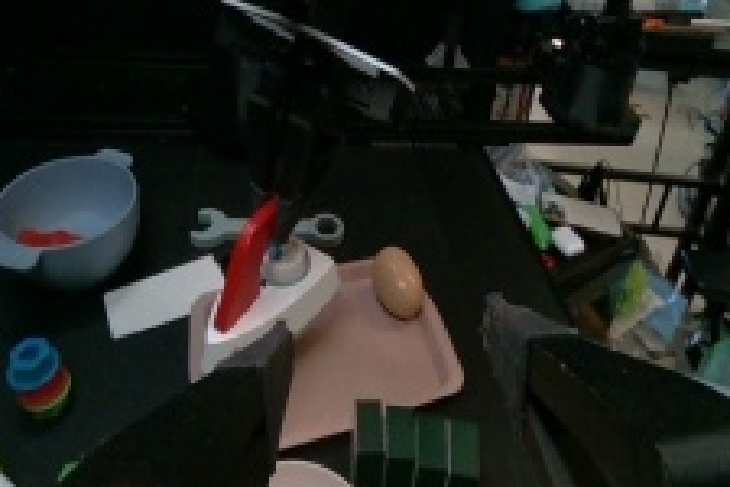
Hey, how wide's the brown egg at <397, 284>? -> 4.2 cm
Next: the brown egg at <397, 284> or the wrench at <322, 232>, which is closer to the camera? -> The brown egg
